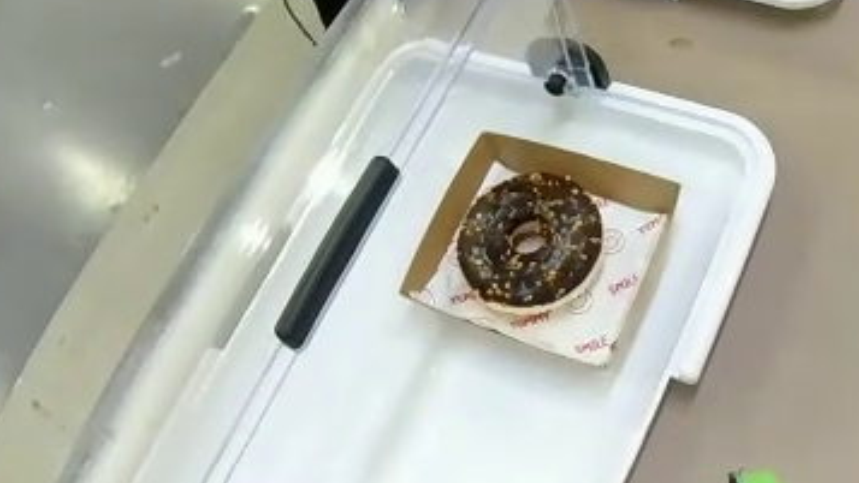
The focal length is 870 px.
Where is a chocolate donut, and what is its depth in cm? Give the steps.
Pixel: (532, 234)
Opposite edges: (464, 275), (595, 209)
Apparent size = sqrt((595 - 464)^2 + (275 - 209)^2) = 147 px
True size: about 9.1 cm
Depth = focal length * true size / apparent size = 870 * 9.1 / 147 = 53.9 cm
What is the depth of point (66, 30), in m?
2.295
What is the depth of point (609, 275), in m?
0.526
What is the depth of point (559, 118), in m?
0.588
